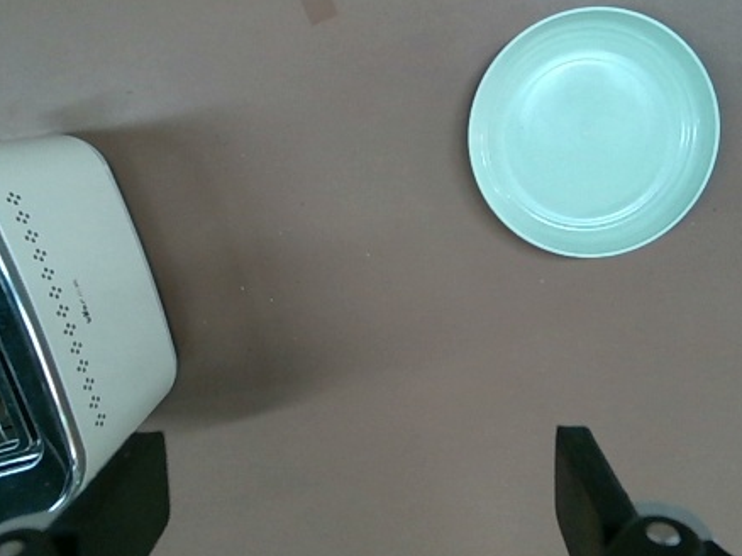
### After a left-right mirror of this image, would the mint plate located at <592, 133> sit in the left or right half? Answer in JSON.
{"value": "left"}

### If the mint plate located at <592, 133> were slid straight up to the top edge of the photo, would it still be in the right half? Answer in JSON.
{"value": "yes"}

